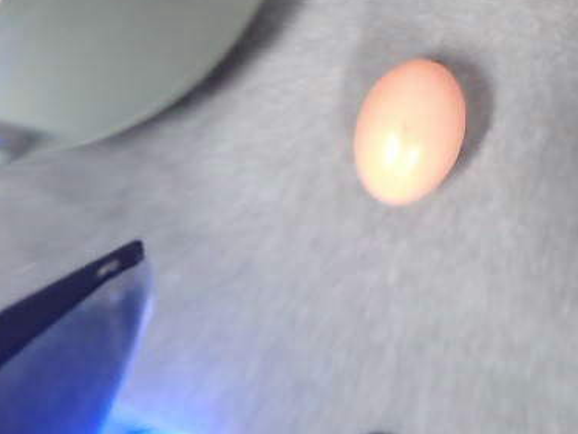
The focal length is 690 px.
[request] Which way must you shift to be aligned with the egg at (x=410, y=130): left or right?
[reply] right
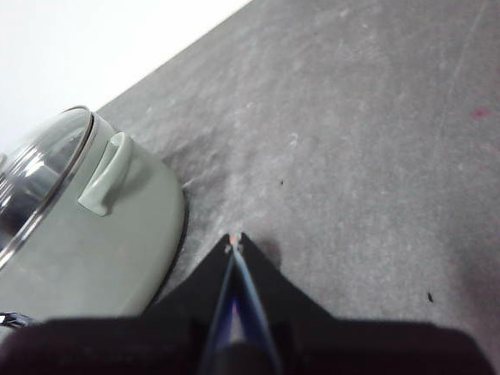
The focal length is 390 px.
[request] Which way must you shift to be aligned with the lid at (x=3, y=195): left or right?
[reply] left
